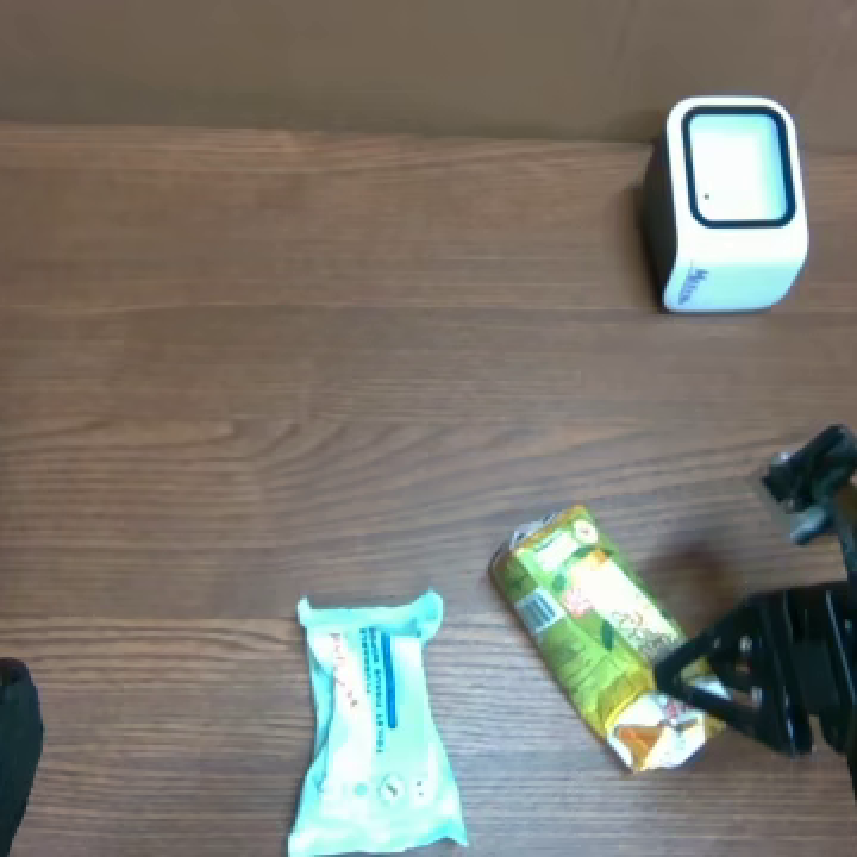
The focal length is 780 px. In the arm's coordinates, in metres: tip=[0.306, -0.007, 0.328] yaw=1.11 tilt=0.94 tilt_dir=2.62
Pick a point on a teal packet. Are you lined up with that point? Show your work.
Teal packet: pixel (377, 808)
Where the gripper would land if lowered vertically: (377, 798)
Gap right in the picture ≈ 0.001 m
Gap up in the picture ≈ -0.004 m
Picture right, in the arm's axes = (cos(yaw), sin(yaw)) = (cos(1.11), sin(1.11)) = (0.445, 0.896)
Picture up, in the arm's axes = (-sin(yaw), cos(yaw)) = (-0.896, 0.445)
Move = gap right × picture right + gap up × picture up = 0.001 × (0.445, 0.896) + (-0.004) × (-0.896, 0.445) = (0.004, -0.001) m
Goal = tip + move = (0.306, -0.007) + (0.004, -0.001) = (0.310, -0.008) m
Length of the move = √(0.004² + (-0.001)²) = 0.004 m
Lined up (within 0.02 m)? 0.004 < 0.02, so yes
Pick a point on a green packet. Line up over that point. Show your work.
Green packet: pixel (596, 620)
Where the gripper would land if lowered vertically: (377, 798)
Gap right in the picture ≈ 0.109 m
Gap up in the picture ≈ 0.084 m
Picture right, in the arm's axes = (cos(yaw), sin(yaw)) = (cos(1.11), sin(1.11)) = (0.445, 0.896)
Picture up, in the arm's axes = (-sin(yaw), cos(yaw)) = (-0.896, 0.445)
Move = gap right × picture right + gap up × picture up = 0.109 × (0.445, 0.896) + 0.084 × (-0.896, 0.445) = (-0.027, 0.135) m
Goal = tip + move = (0.306, -0.007) + (-0.027, 0.135) = (0.279, 0.128) m
Length of the move = √((-0.027)² + 0.135²) = 0.138 m
Already lined up (within 0.02 m)? 0.138 ≥ 0.02, so no
